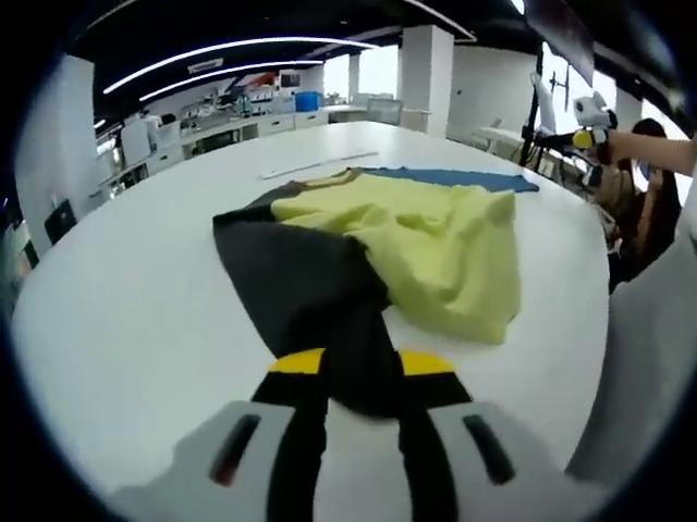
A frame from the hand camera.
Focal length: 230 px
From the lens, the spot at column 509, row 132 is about 78.4 in away.
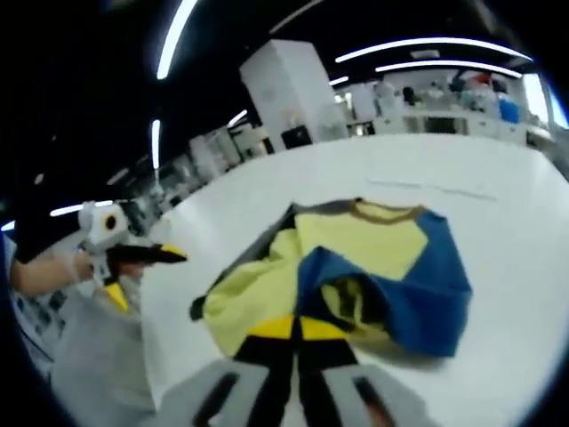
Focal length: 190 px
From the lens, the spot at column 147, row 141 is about 131.4 in away.
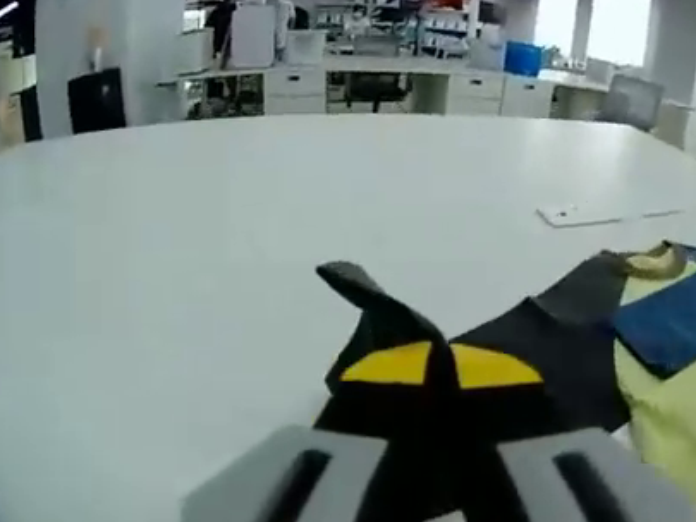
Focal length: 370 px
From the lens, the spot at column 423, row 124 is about 32.4 in away.
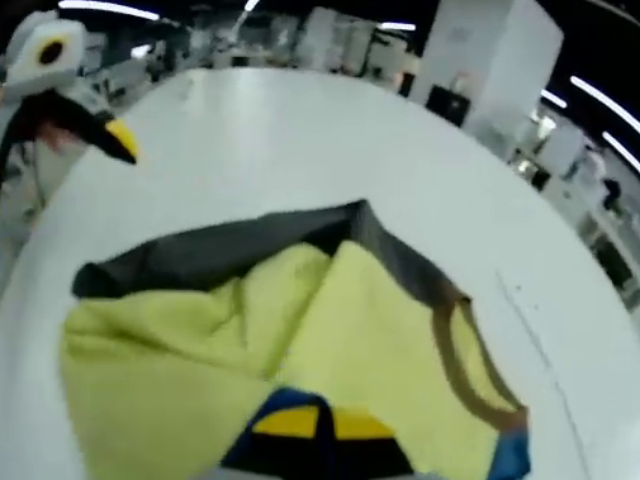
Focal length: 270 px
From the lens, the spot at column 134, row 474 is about 2.9 in away.
